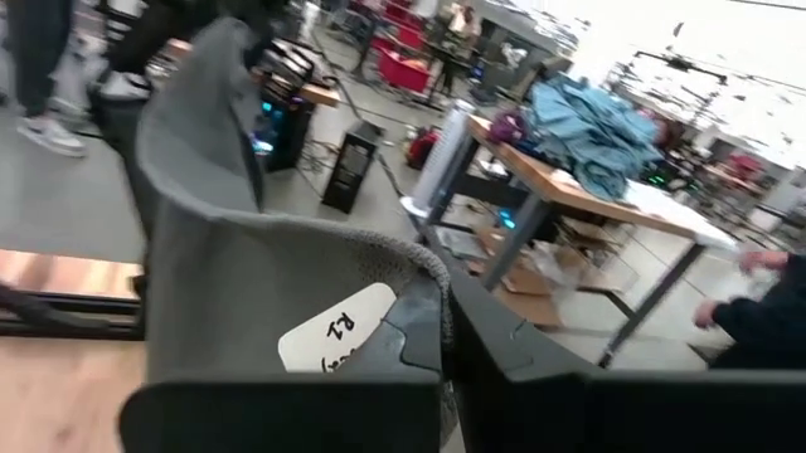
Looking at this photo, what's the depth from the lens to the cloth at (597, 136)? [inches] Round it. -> 65
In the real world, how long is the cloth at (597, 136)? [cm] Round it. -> 56
